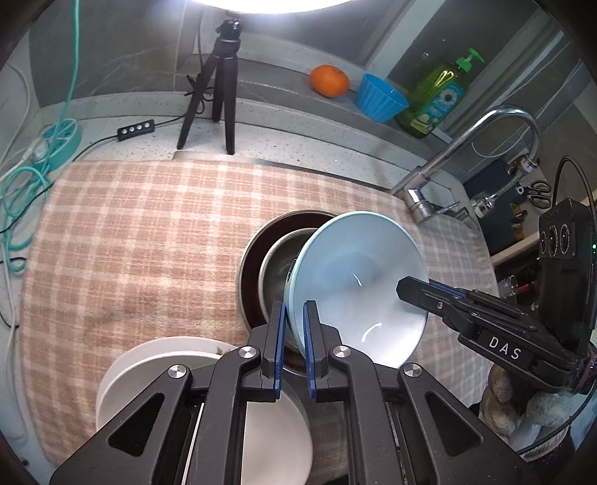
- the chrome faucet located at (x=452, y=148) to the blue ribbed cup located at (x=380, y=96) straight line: 16.7 cm
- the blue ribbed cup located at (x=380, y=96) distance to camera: 34.1 cm
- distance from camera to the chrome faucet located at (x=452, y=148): 27.6 cm
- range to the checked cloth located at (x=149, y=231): 21.4 cm
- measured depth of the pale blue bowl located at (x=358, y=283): 16.7 cm
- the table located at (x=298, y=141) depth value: 40.9 cm
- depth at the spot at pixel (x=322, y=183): 33.3 cm
